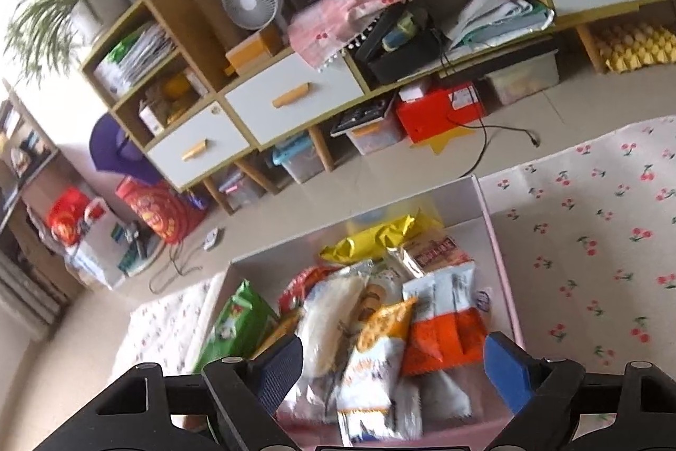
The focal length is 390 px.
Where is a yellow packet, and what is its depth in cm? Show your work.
Location: (370, 242)
Opposite edges: (328, 260), (433, 219)
Apparent size = sqrt((433 - 328)**2 + (260 - 219)**2) = 113 px
Physical size ~ 8.7 cm
Distance from the camera = focal length * physical size / apparent size = 390 * 8.7 / 113 = 30.0 cm
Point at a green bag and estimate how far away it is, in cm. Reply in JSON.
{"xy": [245, 323], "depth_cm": 28.9}
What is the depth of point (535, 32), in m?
0.816
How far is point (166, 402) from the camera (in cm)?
6.7
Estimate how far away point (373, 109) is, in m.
1.052
